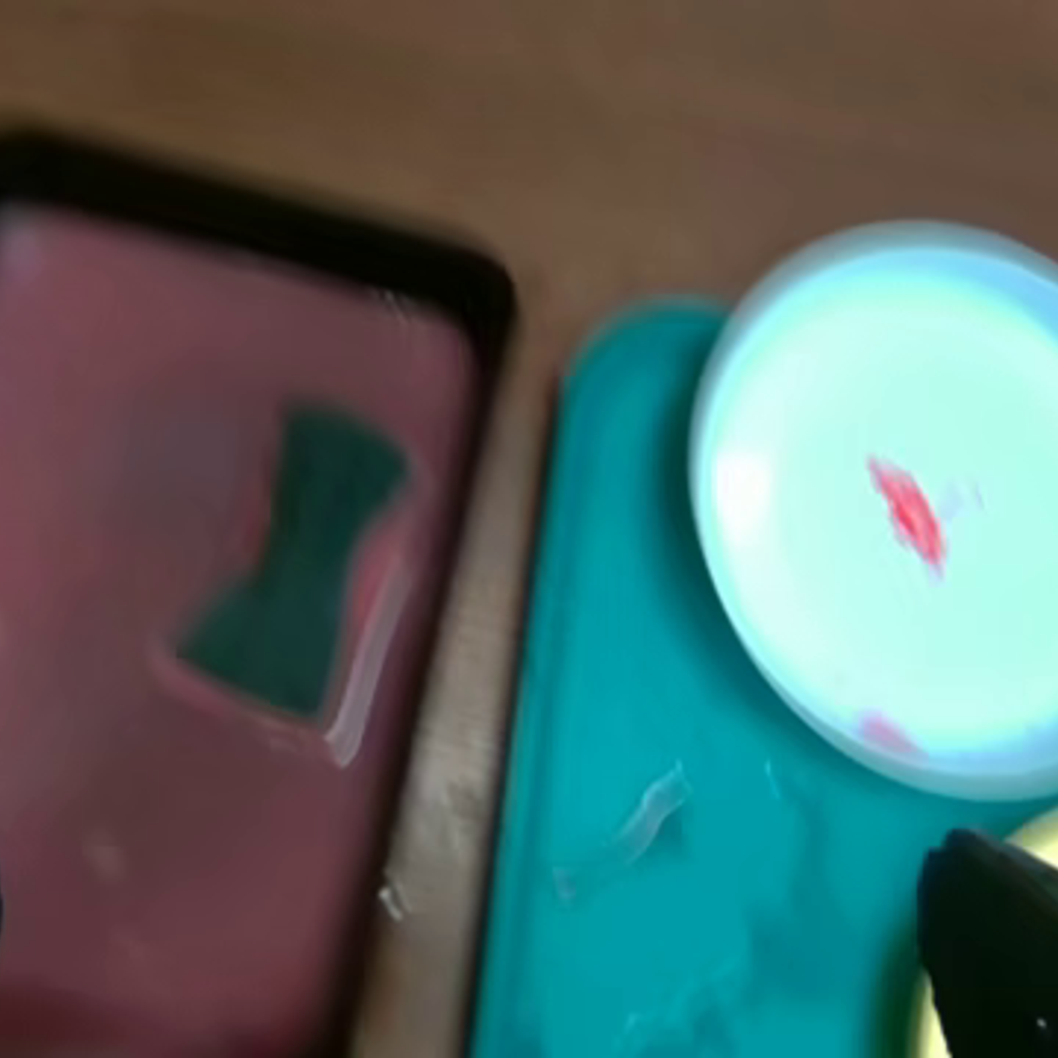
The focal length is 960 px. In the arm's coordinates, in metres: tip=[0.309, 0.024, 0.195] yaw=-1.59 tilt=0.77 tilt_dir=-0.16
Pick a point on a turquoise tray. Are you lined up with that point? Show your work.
Turquoise tray: at (715, 950)
Going straight down, the gripper lands at: (359, 845)
Offset right in the picture ≈ 0.110 m
Offset up in the picture ≈ -0.030 m
Picture right, in the arm's axes = (cos(yaw), sin(yaw)) = (cos(-1.59), sin(-1.59)) = (-0.019, -1.000)
Picture up, in the arm's axes = (-sin(yaw), cos(yaw)) = (1.000, -0.019)
Move = offset right · picture right + offset up · picture up = 0.110 · (-0.019, -1.000) + (-0.030) · (1.000, -0.019) = (-0.032, -0.109) m
New position = tip + move = (0.309, 0.024) + (-0.032, -0.109) = (0.277, -0.085) m
Distance to move = √((-0.032)² + (-0.109)²) = 0.114 m
Lined up (within 0.02 m)? 0.114 ≥ 0.02, so no
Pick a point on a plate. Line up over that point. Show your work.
Plate: at (950, 495)
Going straight down, the gripper lands at: (359, 845)
Offset right in the picture ≈ 0.199 m
Offset up in the picture ≈ 0.118 m
Picture right, in the arm's axes = (cos(yaw), sin(yaw)) = (cos(-1.59), sin(-1.59)) = (-0.019, -1.000)
Picture up, in the arm's axes = (-sin(yaw), cos(yaw)) = (1.000, -0.019)
Move = offset right · picture right + offset up · picture up = 0.199 · (-0.019, -1.000) + 0.118 · (1.000, -0.019) = (0.114, -0.201) m
New position = tip + move = (0.309, 0.024) + (0.114, -0.201) = (0.423, -0.177) m
Distance to move = √(0.114² + (-0.201)²) = 0.231 m
Lined up already (within 0.02 m)? 0.231 ≥ 0.02, so no
